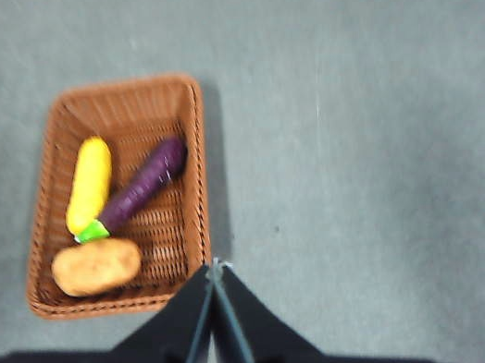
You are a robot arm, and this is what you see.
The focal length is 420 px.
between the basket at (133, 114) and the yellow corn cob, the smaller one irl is the yellow corn cob.
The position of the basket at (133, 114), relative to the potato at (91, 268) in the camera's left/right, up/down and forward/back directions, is 2 cm right, 18 cm up and 13 cm forward.
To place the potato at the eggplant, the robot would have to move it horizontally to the right in the image.
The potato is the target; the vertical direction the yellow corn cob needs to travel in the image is down.
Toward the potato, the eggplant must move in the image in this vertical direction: down.
